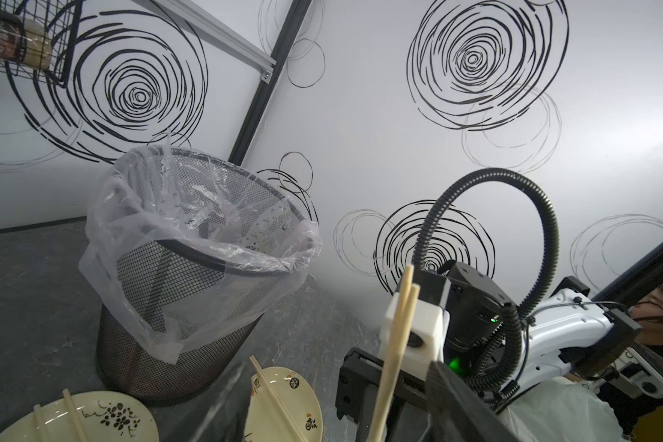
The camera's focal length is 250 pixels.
Estimate the sideways and vertical offset of the cream plate at (x=118, y=423) from the gripper's line of sight.
left: 26.9 centimetres, down: 25.2 centimetres
Is the gripper going to be short of the cream plate at (x=118, y=423) even after moving 5 centimetres in the direction it points?
yes
